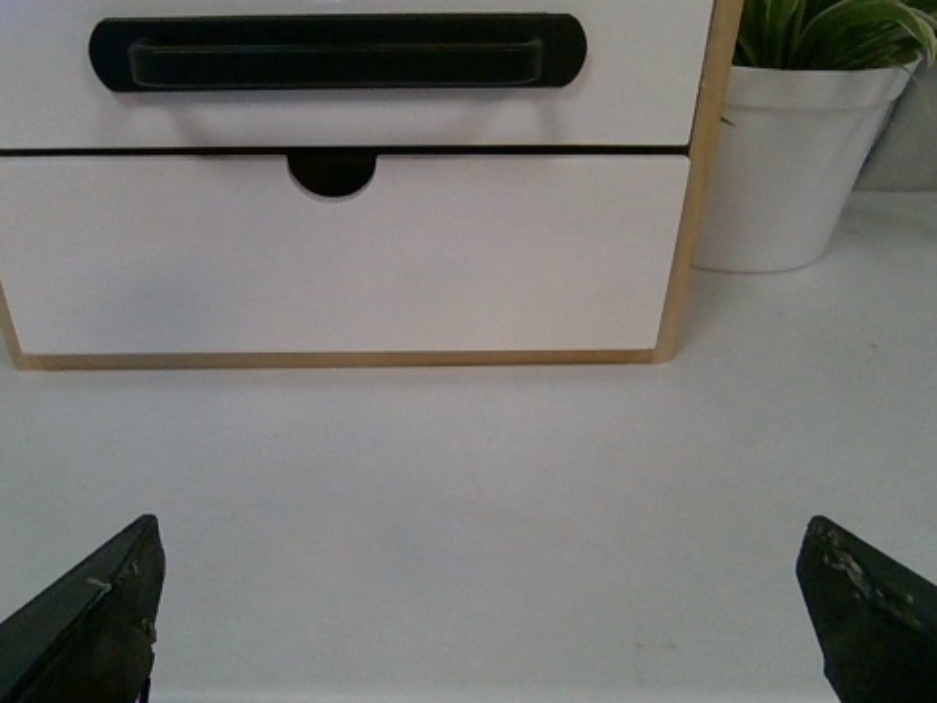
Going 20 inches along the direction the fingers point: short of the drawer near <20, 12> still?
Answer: No.
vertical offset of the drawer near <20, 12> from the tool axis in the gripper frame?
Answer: Up: 1.4 inches.
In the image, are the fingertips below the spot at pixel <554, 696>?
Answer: No.
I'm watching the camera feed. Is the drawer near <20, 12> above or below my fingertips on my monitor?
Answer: Above.
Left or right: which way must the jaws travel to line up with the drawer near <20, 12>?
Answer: left
